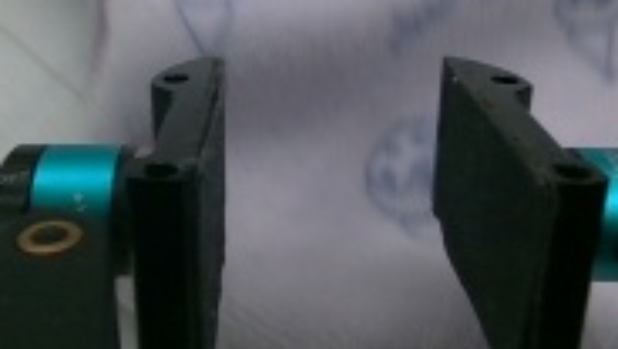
Q1. Give me the depth of the spot at pixel (260,122). Report lengths in millimetres. Reply in plain English.
A1. The picture puts the spot at pixel (260,122) at a depth of 123 millimetres.

Q2. Tell me if the spot at pixel (314,256) is beyond 300 millimetres from the camera. (yes/no)
A2. No

Q3. Based on this photo, what's the distance between the spot at pixel (347,320) and the spot at pixel (314,340)? Report lengths in millimetres. Reply in plain English.
A3. In the real scene, the spot at pixel (347,320) and the spot at pixel (314,340) are separated by 7 millimetres, point to point.

Q4. Is the spot at pixel (347,320) in excess of 170 millimetres from the lens? (yes/no)
A4. No

Q5. Estimate depth: the spot at pixel (596,88). Report lengths in millimetres. Reply in plain English.
A5. From the viewpoint of this photo, the spot at pixel (596,88) is 128 millimetres away.

Q6. How much further from the camera does the spot at pixel (314,340) appear to be than the spot at pixel (166,330)? Report lengths in millimetres. Reply in plain English.
A6. Measured from the camera, the spot at pixel (314,340) sits behind the spot at pixel (166,330) by 48 millimetres.

Q7. Please tell me the depth of the spot at pixel (270,213) as seen from the camera. Report lengths in millimetres. Reply in plain English.
A7. Relative to the camera, the spot at pixel (270,213) sits at a depth of 118 millimetres.

